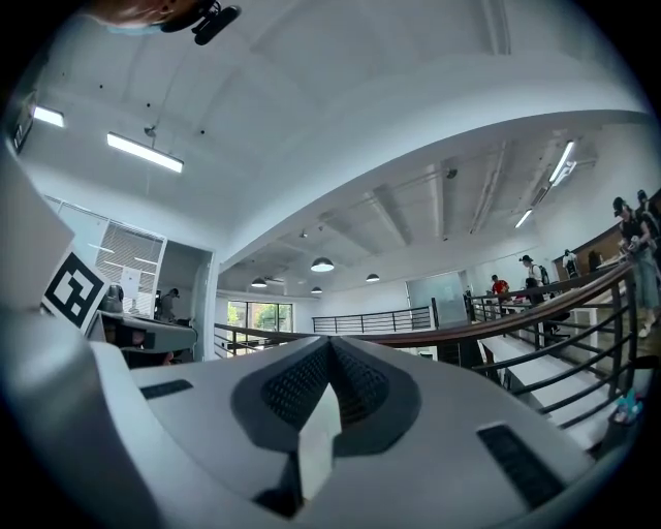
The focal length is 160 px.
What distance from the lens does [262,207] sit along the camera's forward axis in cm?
220.6

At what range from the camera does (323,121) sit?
182.7 centimetres

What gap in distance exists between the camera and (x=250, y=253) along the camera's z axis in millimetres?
2454

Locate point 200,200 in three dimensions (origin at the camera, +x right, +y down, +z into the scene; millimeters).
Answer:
(-2798, -1299, 2657)

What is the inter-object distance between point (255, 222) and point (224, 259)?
120.2 cm

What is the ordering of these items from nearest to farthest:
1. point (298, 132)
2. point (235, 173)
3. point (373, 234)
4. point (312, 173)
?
point (312, 173)
point (298, 132)
point (235, 173)
point (373, 234)

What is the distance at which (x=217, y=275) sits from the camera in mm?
2632

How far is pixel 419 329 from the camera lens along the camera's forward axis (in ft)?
19.324

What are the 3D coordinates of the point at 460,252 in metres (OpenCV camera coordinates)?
(5.470, -0.346, 5.385)

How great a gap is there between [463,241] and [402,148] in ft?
21.942

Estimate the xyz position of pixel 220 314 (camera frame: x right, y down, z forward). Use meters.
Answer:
(-4.204, 2.067, 5.047)

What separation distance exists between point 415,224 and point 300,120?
4595 mm

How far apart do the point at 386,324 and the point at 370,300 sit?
141.6 cm

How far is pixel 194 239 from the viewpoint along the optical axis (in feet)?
8.002

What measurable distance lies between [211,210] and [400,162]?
11.853 ft

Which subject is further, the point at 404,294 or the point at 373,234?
the point at 404,294

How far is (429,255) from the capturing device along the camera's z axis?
6086 millimetres

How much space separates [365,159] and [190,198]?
11.576ft

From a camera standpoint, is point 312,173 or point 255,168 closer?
point 312,173

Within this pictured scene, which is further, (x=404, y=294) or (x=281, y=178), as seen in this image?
(x=404, y=294)

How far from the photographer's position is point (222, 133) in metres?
1.795

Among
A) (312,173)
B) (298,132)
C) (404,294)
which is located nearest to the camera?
(312,173)

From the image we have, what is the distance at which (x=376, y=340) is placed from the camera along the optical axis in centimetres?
85.7
